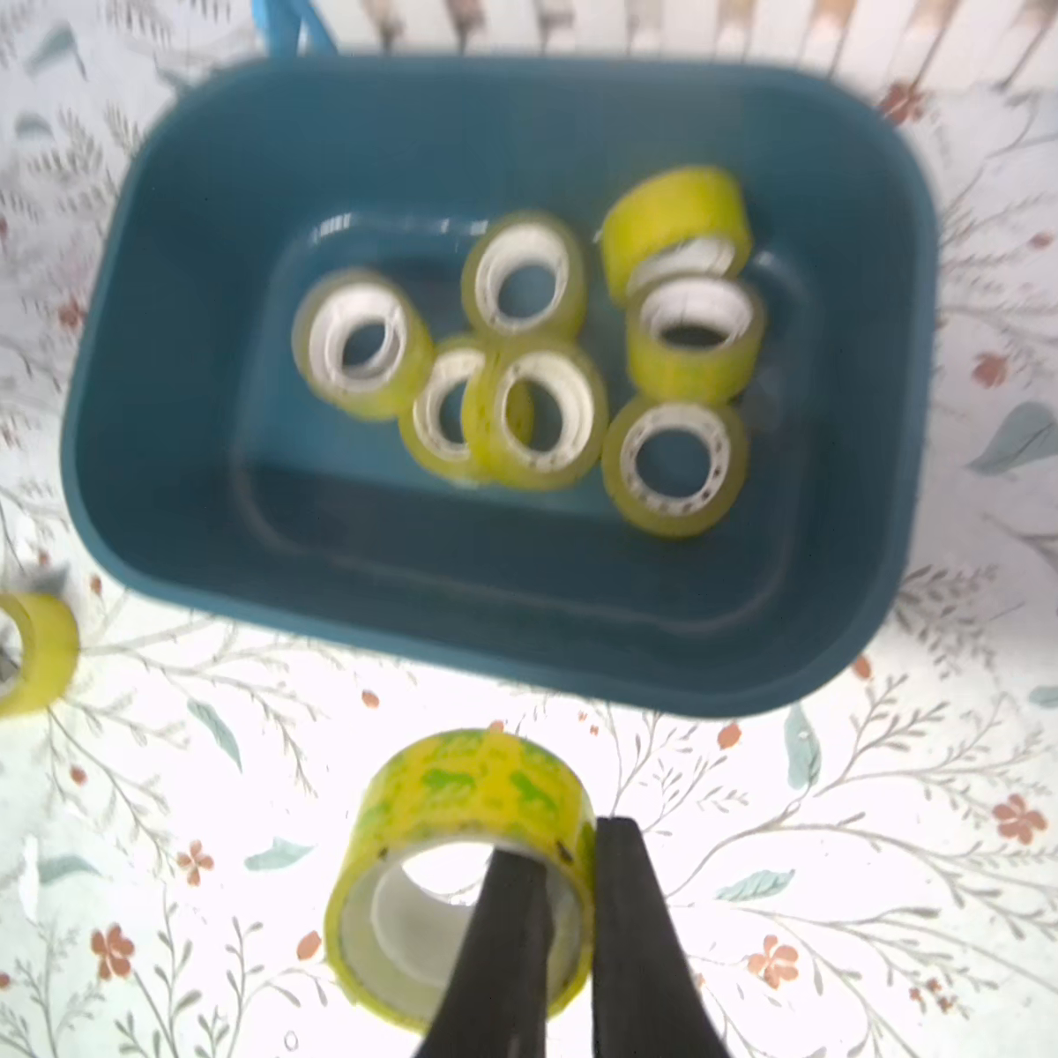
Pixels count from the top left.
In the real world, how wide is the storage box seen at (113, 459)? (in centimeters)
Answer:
about 16.6 cm
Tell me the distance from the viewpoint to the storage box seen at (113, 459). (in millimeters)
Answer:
about 191 mm
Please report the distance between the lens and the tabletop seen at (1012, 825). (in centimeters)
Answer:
about 19.0 cm
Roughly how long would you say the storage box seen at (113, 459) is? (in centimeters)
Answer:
about 24.6 cm
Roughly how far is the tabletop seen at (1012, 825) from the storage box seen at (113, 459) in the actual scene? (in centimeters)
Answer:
about 31.0 cm
